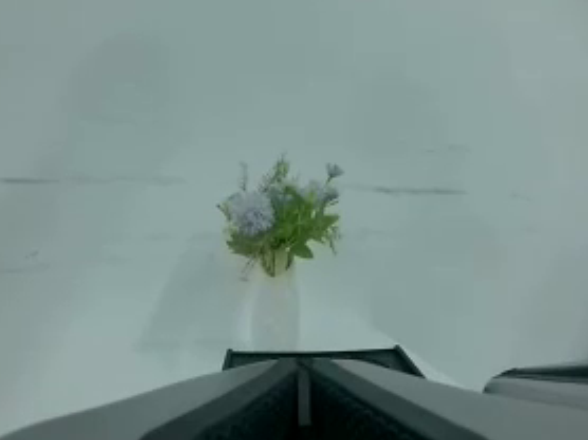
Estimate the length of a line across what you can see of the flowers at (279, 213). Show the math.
Actual span ~ 15.5 cm
Edges: (277, 276), (281, 158)
Span in pixels = sqrt((281 - 277)**2 + (276 - 158)**2) = 118 px
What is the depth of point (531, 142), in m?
0.824
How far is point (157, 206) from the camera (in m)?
0.491
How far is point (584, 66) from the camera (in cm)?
97.3
